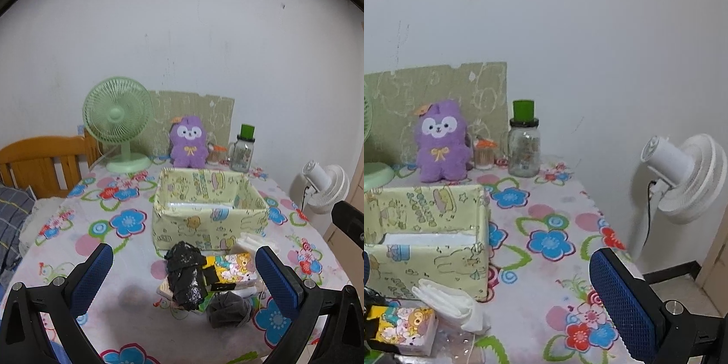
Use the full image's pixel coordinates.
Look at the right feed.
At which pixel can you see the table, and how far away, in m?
[549,292], 0.341 m

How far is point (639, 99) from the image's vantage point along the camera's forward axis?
2.642ft

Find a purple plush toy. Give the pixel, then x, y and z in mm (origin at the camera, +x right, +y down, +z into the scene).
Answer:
(442, 140), at (-247, -100, 604)

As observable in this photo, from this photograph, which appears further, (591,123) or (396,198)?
(591,123)

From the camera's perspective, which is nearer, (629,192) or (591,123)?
(591,123)

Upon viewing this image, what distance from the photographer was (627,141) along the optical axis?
857 mm

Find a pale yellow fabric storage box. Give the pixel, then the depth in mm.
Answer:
[415, 258], 260 mm

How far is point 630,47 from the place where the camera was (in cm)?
72.6

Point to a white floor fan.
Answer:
(680, 176)

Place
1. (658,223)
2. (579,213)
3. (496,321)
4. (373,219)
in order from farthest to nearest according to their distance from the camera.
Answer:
(658,223) > (579,213) > (373,219) > (496,321)

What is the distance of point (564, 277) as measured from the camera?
0.370 m

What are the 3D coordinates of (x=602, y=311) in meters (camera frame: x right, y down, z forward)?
(0.082, 0.166, 0.316)

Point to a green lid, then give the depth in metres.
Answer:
[523,110], 0.607 metres

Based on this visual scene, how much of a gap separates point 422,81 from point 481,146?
0.823 ft

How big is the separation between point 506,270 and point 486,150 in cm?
37.7

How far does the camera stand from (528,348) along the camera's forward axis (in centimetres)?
26.1

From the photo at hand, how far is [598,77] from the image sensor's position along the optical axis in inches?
29.40

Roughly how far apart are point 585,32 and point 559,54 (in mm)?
108

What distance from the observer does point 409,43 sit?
0.577 metres

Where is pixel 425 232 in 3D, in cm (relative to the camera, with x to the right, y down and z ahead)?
(-19.7, 8.7, 40.7)

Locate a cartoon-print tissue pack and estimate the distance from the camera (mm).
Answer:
(407, 325), 206 mm

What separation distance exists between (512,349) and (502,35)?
0.697m

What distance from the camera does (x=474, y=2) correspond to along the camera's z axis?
57.6 centimetres
